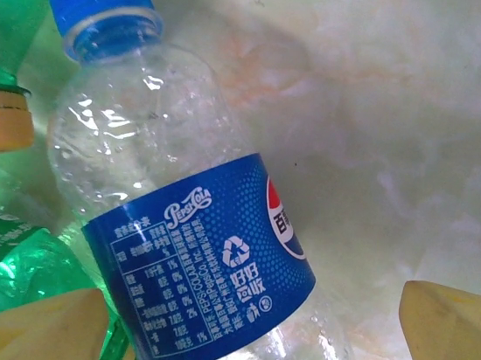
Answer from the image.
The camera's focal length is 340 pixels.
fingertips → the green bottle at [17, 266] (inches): 3
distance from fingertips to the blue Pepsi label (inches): 1
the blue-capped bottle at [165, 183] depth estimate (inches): 3
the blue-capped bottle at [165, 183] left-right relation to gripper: left
